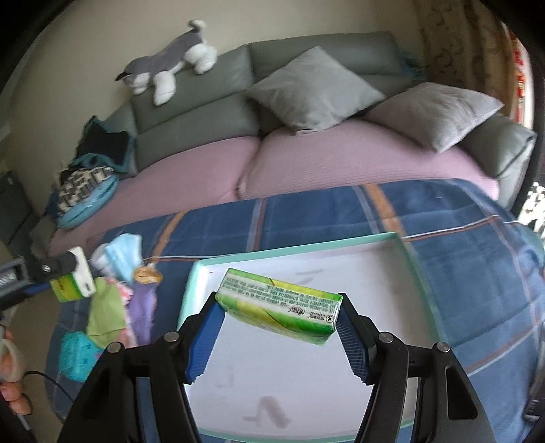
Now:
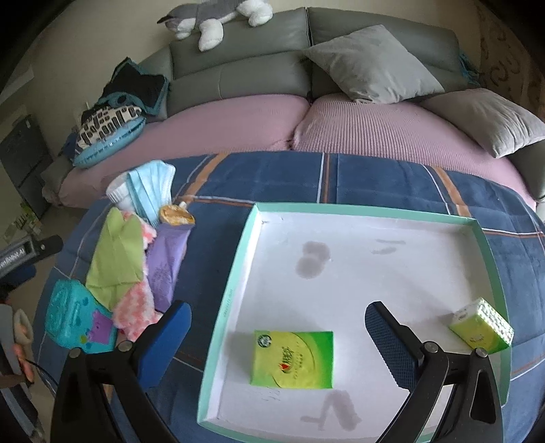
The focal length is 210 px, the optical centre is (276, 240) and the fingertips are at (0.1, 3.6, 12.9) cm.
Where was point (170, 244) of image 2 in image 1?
[142, 299]
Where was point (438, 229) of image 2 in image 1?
[360, 250]
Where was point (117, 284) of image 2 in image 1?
[109, 331]
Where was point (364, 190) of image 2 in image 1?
[291, 229]
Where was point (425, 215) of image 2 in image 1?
[343, 242]
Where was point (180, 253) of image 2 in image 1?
[150, 304]
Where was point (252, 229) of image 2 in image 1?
[196, 282]
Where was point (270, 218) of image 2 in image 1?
[213, 269]
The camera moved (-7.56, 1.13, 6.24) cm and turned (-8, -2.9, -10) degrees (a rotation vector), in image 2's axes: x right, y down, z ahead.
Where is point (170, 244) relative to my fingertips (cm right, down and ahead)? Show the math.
Same point in image 1: (142, 299)
Lens distortion: too large to triangulate
Depth by eye: about 20.8 cm
Right of the camera: about -11.6 cm
Down from the camera: about 0.5 cm
Offset = (right, down, depth) - fingertips = (-11.6, 0.5, 20.8) - (0.1, 3.6, 12.9) = (-11.7, -3.1, 7.9) cm
Between the fingers? no
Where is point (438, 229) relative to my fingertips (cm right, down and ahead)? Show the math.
Same point in image 1: (360, 250)
Lens distortion: too large to triangulate
Depth by eye: about 20.3 cm
Right of the camera: about 20.1 cm
Down from the camera: about -1.4 cm
Offset = (right, down, depth) - fingertips = (20.1, -1.4, 20.3) - (0.1, 3.6, 12.9) = (20.0, -5.0, 7.4) cm
Between the fingers? no
